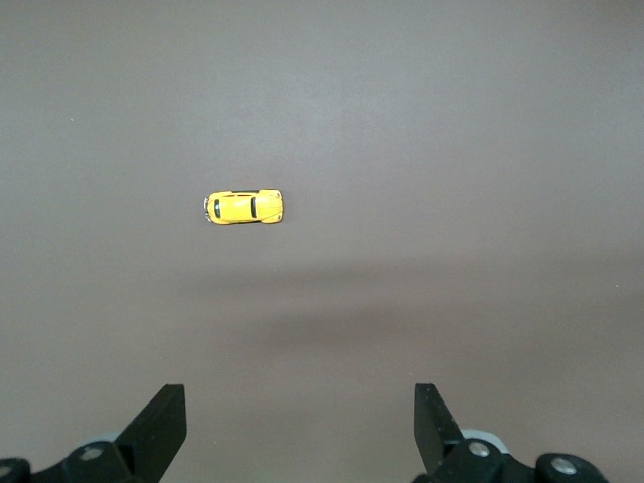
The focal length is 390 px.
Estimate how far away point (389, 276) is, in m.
0.592
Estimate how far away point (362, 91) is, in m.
0.544
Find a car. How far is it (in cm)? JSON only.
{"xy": [226, 206], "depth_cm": 53.9}
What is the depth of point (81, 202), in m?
0.566
